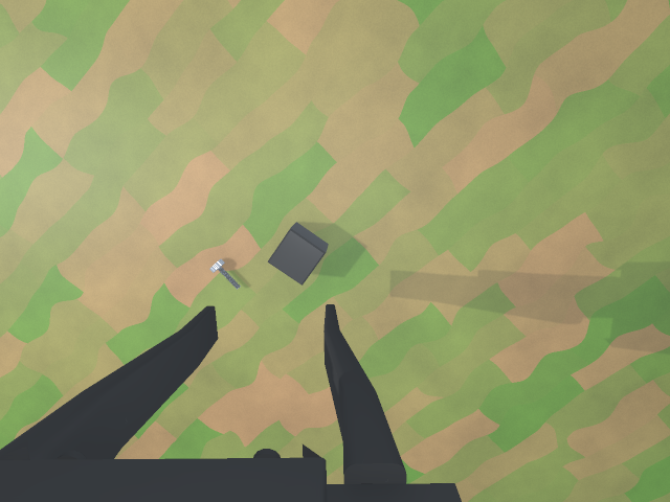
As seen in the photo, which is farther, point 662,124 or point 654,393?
point 654,393

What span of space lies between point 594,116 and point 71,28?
0.30m

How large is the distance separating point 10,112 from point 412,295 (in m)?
0.28

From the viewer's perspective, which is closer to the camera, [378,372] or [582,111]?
[582,111]

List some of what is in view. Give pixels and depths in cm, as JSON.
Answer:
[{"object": "block", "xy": [298, 253], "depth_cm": 20.9}, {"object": "bolt", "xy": [224, 273], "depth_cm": 23.3}]

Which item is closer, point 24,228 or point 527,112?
point 527,112

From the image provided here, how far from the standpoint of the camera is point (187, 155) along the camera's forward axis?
22.3 centimetres

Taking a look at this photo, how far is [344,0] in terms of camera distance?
0.20 m

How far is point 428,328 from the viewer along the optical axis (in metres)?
0.24

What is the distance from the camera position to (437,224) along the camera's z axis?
22.6cm

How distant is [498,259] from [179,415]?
0.25 meters

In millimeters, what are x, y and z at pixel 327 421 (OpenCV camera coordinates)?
(-6, 124, 263)

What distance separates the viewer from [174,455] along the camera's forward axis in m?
0.28

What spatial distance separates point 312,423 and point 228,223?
0.509 feet

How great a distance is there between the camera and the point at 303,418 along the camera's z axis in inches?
10.37

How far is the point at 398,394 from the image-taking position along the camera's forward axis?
255 mm

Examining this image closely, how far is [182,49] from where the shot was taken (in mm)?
209

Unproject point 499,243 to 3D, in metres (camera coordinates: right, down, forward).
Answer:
(0.103, -0.005, 0.227)
